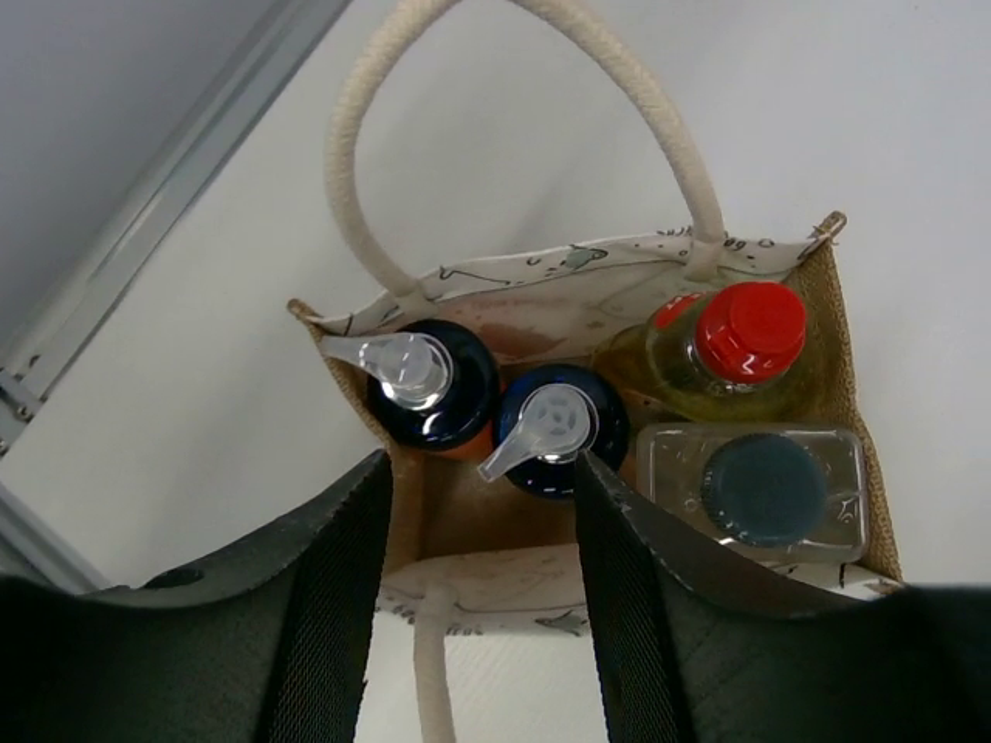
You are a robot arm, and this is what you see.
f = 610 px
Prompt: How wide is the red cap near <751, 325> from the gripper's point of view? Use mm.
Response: roughly 30mm

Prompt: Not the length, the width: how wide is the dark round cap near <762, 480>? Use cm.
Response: The dark round cap near <762, 480>: about 3.6cm.

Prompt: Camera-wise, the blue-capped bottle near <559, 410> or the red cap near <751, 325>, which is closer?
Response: The red cap, by the look of it.

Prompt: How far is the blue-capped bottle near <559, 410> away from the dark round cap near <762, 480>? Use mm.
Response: Straight line: 65mm.

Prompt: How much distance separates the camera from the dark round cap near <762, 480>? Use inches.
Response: Roughly 7.2in.

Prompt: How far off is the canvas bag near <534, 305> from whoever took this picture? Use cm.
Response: That's 28.1cm.

